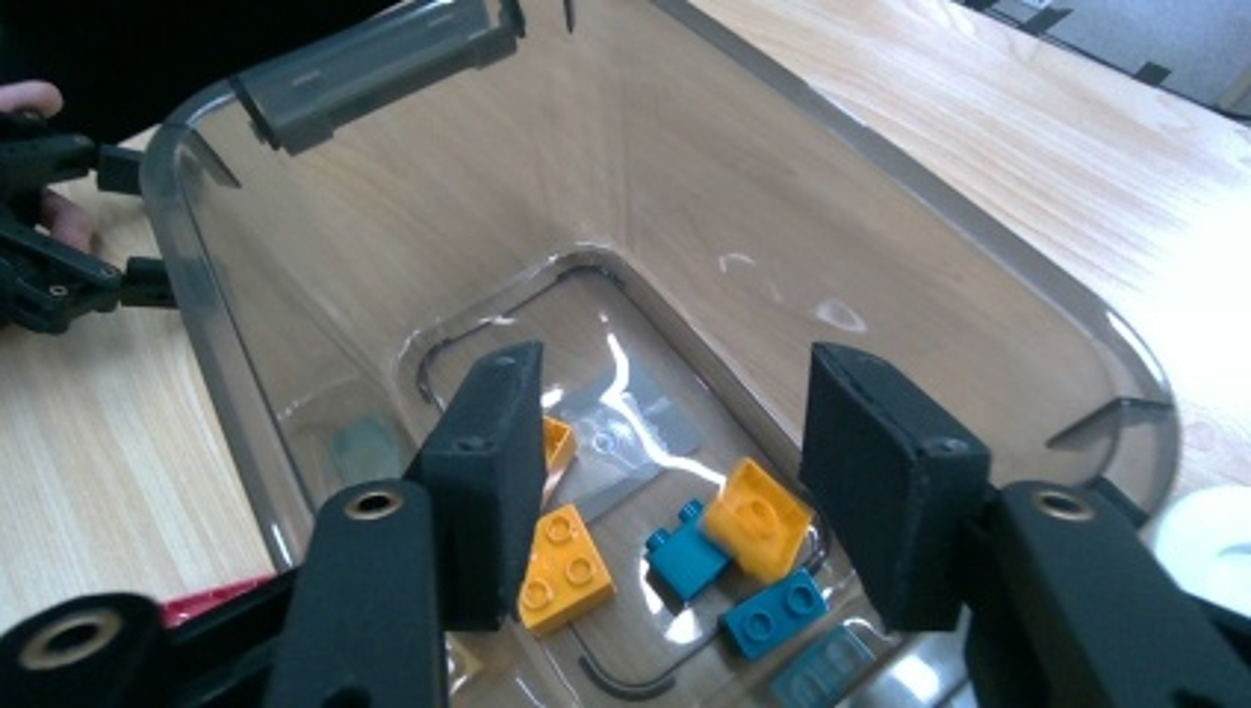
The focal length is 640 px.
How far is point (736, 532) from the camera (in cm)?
21.5
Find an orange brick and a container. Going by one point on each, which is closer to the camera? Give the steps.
Orange brick: pixel (756, 520), depth ≈ 21.5 cm
Container: pixel (444, 190), depth ≈ 26.2 cm
Comparison: 21.5 < 26.2
Closer to the camera: orange brick
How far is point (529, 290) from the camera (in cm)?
30.5
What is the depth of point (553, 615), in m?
0.21
